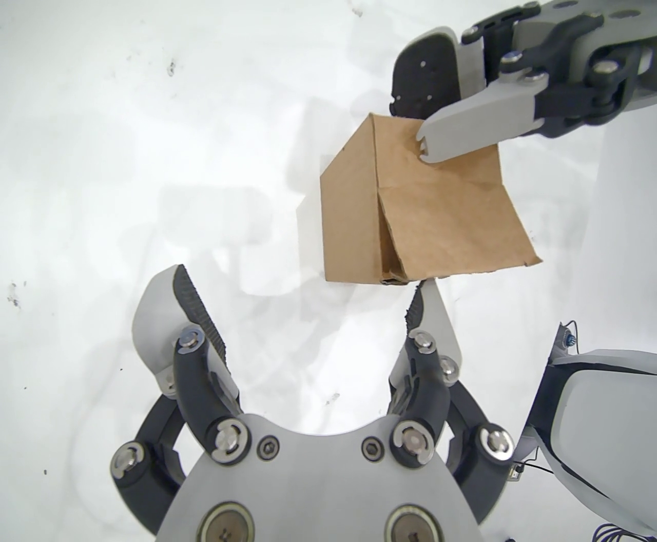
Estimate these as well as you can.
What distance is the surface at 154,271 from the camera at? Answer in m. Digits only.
0.155
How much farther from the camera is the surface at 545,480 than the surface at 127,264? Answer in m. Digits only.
1.287
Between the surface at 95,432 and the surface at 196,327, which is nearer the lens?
surface at 196,327
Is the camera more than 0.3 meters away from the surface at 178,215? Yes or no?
No
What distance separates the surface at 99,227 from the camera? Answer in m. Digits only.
0.146
